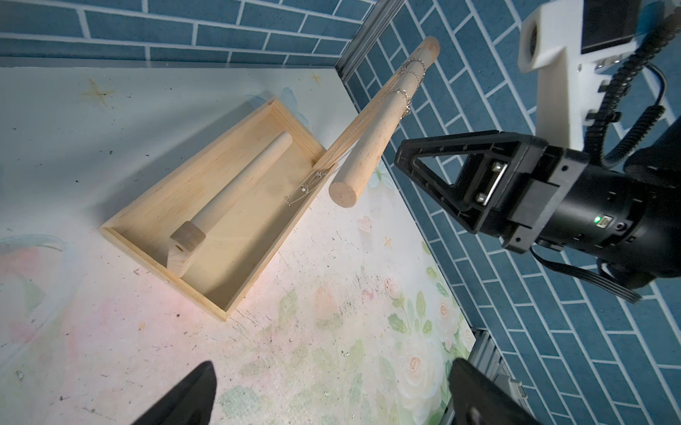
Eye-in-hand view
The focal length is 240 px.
| fingers to the loose post at <239, 183> forward along the approach axis | 13.4cm. |
| in-plane offset from the gripper's centerline to the loose post at <239, 183> | Left: 7.9cm; up: 2.8cm. |
